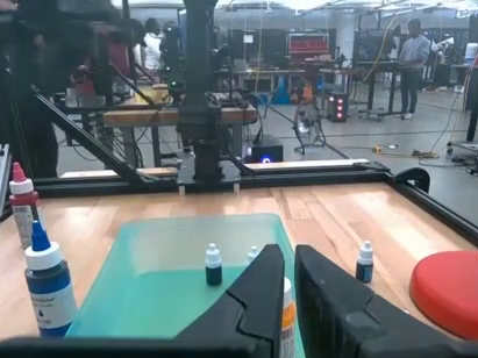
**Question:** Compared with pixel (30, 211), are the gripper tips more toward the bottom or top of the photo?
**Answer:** bottom

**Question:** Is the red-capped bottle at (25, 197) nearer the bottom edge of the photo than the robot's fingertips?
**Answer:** no

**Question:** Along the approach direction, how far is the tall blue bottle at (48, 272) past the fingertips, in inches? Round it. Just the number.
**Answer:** 6

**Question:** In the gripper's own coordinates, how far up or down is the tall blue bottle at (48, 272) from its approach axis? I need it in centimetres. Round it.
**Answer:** down by 9

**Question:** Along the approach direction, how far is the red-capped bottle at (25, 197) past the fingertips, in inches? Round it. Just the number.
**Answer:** 10

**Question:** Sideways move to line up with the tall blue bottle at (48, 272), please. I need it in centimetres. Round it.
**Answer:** left by 16

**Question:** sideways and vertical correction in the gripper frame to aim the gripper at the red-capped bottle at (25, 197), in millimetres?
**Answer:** left by 237, then down by 63

